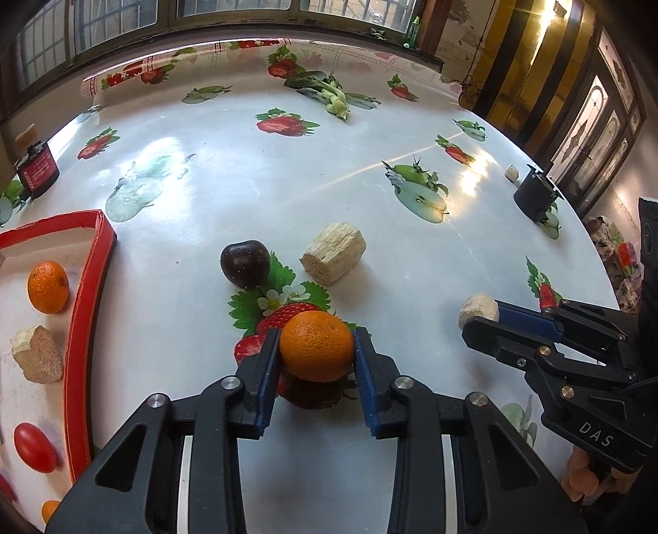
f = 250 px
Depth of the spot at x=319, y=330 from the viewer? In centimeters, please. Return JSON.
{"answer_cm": 10.6}

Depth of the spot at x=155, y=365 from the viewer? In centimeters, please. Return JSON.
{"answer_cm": 11.1}

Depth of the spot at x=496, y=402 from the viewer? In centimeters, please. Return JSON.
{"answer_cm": 12.4}

